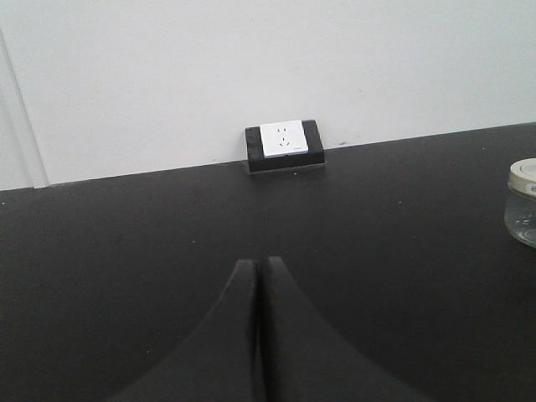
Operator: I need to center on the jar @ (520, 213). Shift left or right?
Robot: right
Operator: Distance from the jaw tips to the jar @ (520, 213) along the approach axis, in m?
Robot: 0.28
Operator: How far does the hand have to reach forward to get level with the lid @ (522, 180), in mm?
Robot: 286
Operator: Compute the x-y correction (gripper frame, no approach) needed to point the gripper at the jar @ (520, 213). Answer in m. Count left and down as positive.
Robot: (-0.28, 0.12)
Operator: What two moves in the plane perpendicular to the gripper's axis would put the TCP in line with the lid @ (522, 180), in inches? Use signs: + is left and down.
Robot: (-11, 3)
